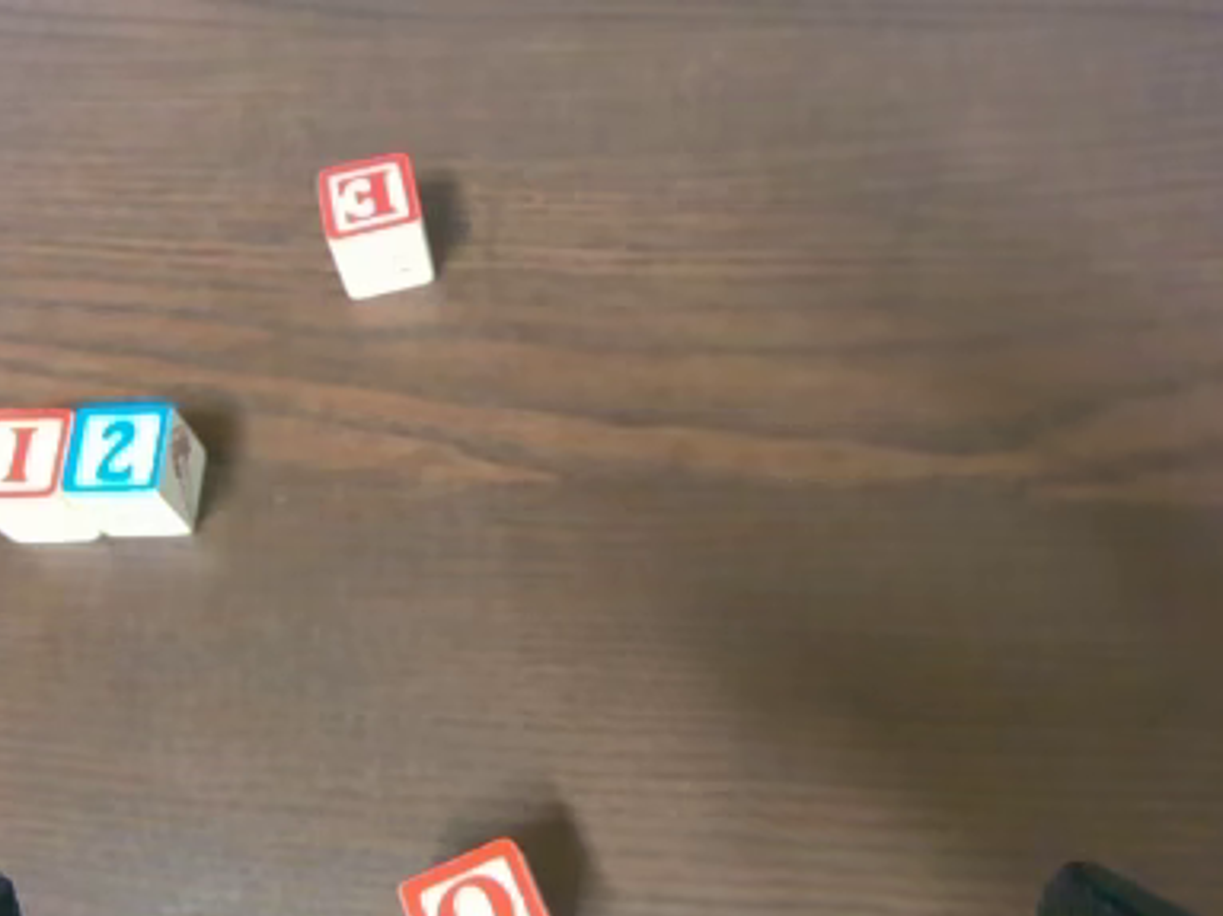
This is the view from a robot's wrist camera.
If the pale block at 17,496 were picked up and set down at the cube at 372,205, it would have traveled across the image to the right.
The answer for where the cube at 372,205 is vertically in the image relative to the pale block at 17,496 is up.
